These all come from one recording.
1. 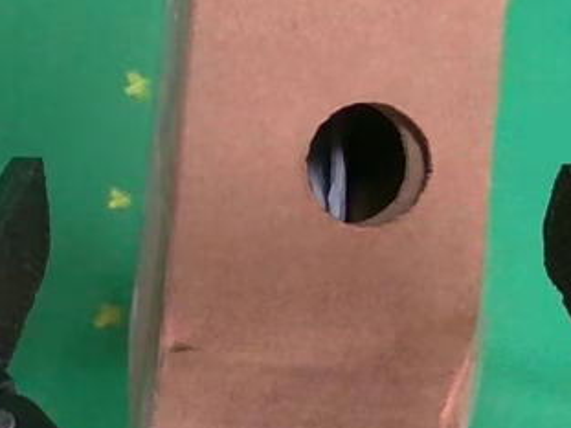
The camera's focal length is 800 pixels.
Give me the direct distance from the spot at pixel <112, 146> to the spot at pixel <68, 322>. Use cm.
8.5
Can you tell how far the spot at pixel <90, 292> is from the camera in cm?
37.7
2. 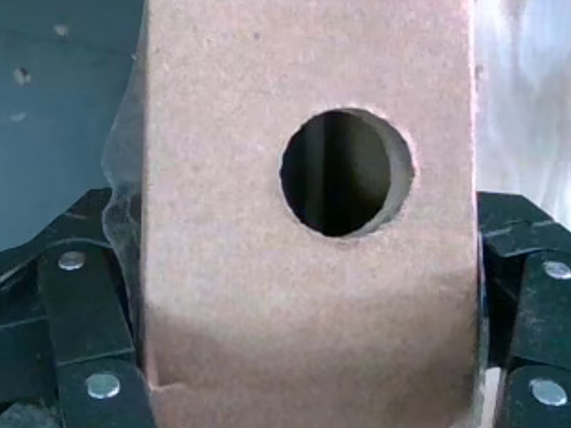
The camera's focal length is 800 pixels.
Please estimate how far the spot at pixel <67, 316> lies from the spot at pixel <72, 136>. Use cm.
36.2
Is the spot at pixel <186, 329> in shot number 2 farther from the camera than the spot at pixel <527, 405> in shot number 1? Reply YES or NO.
NO
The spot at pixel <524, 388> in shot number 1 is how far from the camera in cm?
39.8
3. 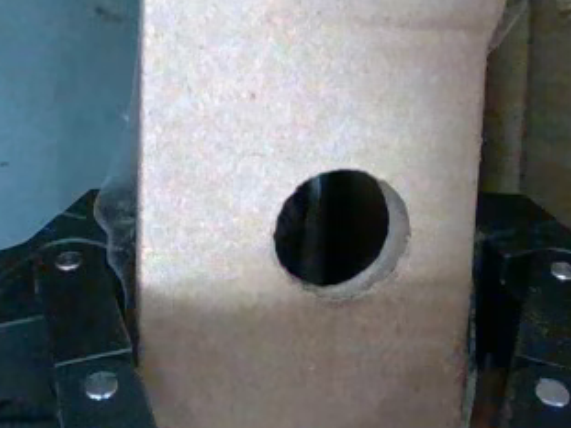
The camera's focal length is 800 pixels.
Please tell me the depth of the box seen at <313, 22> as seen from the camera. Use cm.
11.5
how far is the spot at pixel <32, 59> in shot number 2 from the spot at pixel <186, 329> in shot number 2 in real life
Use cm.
36.2
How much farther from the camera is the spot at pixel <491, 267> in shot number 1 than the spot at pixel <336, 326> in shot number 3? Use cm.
26.7
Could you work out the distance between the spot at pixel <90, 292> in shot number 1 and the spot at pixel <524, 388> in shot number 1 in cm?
21.2
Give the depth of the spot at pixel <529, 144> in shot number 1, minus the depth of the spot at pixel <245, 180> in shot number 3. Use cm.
27.3
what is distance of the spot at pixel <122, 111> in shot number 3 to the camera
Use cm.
25.6
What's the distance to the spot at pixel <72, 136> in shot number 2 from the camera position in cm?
45.1
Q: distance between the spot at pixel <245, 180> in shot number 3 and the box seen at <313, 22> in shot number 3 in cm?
2.5
